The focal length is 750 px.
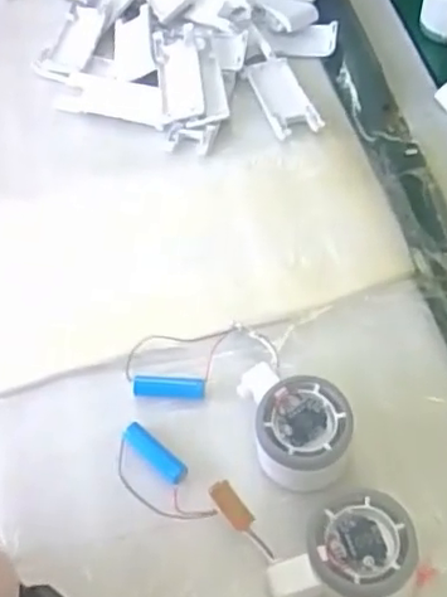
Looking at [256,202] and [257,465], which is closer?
[257,465]

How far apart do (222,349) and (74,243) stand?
149mm

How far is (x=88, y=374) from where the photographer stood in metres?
0.528

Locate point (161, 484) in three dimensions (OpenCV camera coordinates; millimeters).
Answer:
(-40, 119, 487)

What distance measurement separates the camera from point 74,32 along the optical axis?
723 mm

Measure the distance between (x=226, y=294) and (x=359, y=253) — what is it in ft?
0.352

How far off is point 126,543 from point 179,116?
36.0 cm

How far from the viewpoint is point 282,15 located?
720 millimetres

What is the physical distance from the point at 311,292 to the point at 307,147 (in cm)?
14.9

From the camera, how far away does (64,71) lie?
27.36 inches

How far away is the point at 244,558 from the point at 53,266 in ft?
0.851

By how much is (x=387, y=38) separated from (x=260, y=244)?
297mm

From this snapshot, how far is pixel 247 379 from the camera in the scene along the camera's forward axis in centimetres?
50.0

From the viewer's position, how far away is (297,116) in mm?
655

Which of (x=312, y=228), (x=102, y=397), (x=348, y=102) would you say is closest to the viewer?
(x=102, y=397)

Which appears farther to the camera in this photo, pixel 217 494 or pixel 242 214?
pixel 242 214

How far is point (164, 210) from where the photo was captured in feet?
1.969

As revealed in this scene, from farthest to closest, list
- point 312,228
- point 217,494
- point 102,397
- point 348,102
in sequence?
point 348,102
point 312,228
point 102,397
point 217,494

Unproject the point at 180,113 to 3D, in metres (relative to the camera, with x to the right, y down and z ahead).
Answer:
(-0.038, -0.162, 0.649)

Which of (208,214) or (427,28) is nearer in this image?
(208,214)

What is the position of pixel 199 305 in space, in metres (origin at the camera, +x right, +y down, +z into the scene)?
(-0.018, 0.005, 0.551)

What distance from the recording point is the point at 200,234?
58.3cm

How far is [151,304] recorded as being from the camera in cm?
55.3
